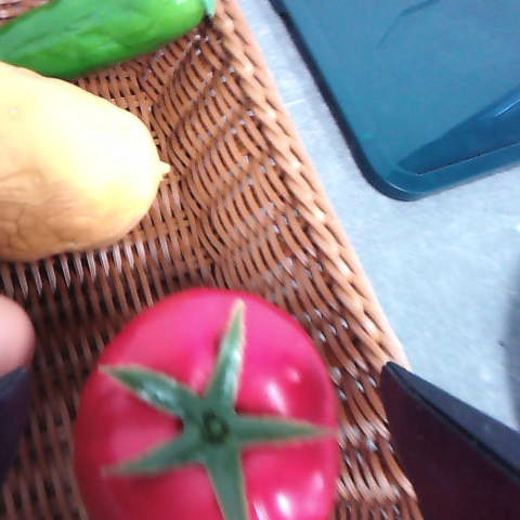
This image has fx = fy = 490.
At a constant speed, which of the green pepper at (70, 33) or the tomato at (210, 416) would the camera reach sooner if heading straight for it?
the tomato
To start with the leftmost of the two items in the image, which should the arm pick up, the green pepper at (70, 33) or the tomato at (210, 416)?
the green pepper
To push the green pepper at (70, 33) closer to the tomato at (210, 416), which way in the camera image should the gripper shove it, right or left?
right
If a flash went off at the camera, which object would its light reach last, the tomato at (210, 416) or the green pepper at (70, 33)?
the green pepper
